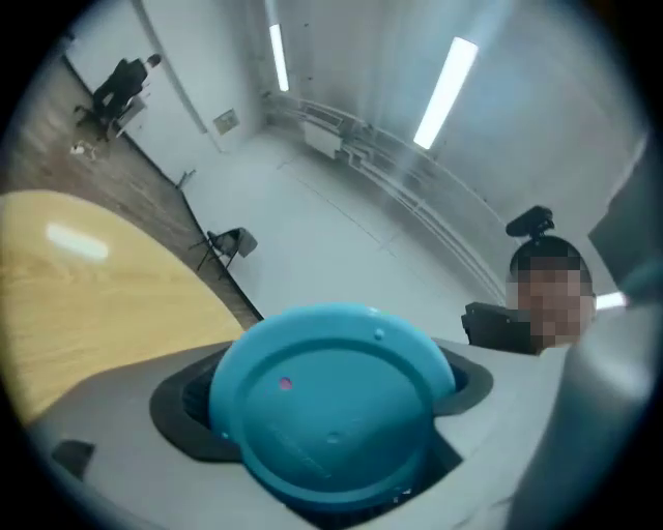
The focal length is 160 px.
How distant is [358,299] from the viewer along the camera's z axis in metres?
2.520

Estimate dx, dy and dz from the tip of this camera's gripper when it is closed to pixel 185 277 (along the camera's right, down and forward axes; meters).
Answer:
(-0.411, -0.010, 0.236)

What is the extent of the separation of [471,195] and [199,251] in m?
4.865

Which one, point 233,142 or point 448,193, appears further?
point 233,142

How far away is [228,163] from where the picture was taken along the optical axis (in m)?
3.343

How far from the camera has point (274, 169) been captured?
324.2 cm

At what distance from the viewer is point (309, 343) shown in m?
0.071

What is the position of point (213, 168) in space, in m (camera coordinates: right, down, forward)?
(-3.179, -2.581, 3.317)

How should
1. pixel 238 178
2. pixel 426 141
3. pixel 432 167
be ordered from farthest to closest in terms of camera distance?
pixel 238 178
pixel 432 167
pixel 426 141

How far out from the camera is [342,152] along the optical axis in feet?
9.657

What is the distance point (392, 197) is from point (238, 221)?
3214mm

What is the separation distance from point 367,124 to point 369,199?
1.390 m

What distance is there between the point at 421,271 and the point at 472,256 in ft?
3.793

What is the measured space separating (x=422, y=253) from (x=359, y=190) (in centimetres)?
175.2

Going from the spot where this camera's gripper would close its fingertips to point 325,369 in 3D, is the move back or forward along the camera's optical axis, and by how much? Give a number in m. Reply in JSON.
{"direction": "back", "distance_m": 0.040}

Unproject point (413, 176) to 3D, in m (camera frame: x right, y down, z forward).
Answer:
(1.607, -1.668, 2.607)

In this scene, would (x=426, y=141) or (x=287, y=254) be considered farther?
(x=287, y=254)

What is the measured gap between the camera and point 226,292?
88.33 inches

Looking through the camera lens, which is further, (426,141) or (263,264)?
(263,264)

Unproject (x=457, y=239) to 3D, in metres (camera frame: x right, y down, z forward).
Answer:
(2.425, -0.440, 2.517)

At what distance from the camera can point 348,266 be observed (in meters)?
2.667

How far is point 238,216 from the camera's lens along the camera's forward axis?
2937 millimetres

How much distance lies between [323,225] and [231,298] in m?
2.035

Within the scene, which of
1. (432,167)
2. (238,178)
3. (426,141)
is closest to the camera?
(426,141)

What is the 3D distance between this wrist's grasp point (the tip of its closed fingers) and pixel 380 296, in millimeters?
2600

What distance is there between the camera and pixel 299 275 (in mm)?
2639

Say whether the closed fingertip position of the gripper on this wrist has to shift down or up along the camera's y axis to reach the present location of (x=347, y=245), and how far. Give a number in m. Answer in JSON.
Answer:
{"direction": "up", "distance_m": 0.352}
